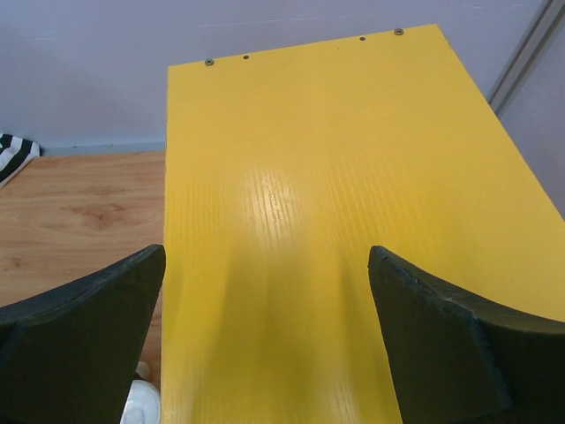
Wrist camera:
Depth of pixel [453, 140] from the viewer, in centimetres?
Pixel [453, 140] sits about 23.5 cm away.
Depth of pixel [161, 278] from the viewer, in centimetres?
Pixel [161, 278] sits about 14.9 cm away.
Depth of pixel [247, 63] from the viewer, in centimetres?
Pixel [247, 63] sits about 29.1 cm away.
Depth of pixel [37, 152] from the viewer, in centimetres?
Pixel [37, 152] sits about 74.2 cm away.
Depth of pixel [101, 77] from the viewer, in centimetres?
Pixel [101, 77] sits about 59.5 cm away.
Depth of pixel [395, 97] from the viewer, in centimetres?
Pixel [395, 97] sits about 25.9 cm away.
